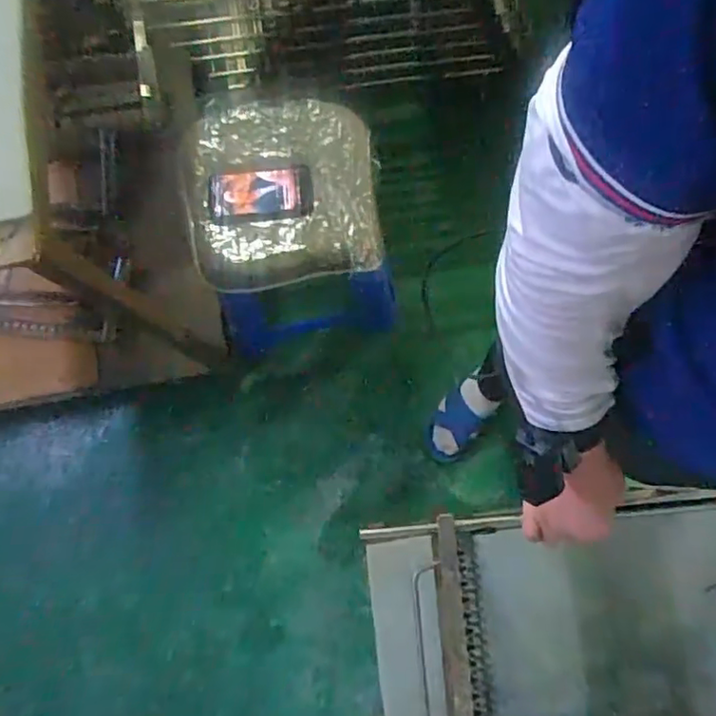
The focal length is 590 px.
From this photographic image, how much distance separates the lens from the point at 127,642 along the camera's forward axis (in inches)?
47.17

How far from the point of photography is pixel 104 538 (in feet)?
4.276

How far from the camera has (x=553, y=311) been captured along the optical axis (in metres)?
0.339

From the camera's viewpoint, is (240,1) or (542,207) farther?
(240,1)

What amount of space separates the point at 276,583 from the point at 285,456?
0.257 meters

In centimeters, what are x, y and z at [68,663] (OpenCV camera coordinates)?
(-54.6, 57.7, 117.6)

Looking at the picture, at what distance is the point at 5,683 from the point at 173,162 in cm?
104.9

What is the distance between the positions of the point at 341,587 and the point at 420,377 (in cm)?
46.5

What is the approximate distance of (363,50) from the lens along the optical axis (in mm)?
1143

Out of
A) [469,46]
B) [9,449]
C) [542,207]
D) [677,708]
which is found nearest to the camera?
[542,207]

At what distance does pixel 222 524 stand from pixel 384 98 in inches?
38.69

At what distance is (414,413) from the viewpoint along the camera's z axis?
4.151ft

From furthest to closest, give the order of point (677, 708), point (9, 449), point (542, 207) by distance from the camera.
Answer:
point (9, 449) > point (677, 708) > point (542, 207)

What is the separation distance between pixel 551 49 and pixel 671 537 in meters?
0.959

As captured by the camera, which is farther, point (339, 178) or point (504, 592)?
point (339, 178)

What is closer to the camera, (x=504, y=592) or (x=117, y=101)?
(x=504, y=592)

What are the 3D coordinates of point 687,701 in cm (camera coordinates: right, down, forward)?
(41.1, 42.6, 73.0)

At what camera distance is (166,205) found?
1288mm

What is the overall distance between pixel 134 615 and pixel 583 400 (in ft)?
3.654

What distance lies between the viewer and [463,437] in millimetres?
1258

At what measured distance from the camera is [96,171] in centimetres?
120.2

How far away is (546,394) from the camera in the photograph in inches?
16.18

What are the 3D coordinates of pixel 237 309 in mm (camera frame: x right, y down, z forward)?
(-242, -102, 1207)
